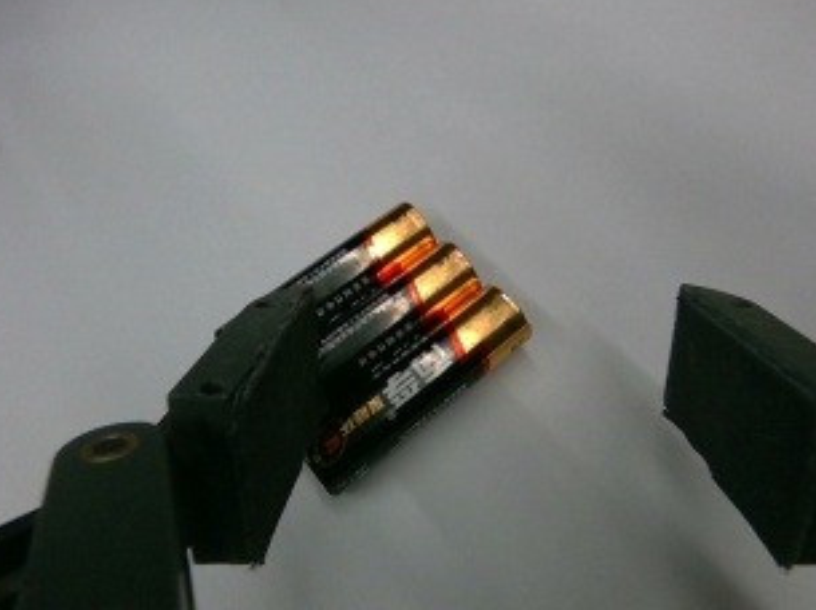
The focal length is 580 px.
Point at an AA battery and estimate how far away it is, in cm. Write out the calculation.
Position in the image: (375, 341)
Opposite edges: (372, 302), (415, 349)
Apparent size = √((415 − 372)² + (349 − 302)²) = 64 px
Real size ≈ 1.3 cm
Distance from the camera = focal length × real size / apparent size = 580 × 1.3 / 64 = 11.8 cm
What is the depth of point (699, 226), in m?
0.133
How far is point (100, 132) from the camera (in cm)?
16.2
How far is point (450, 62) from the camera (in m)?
0.165
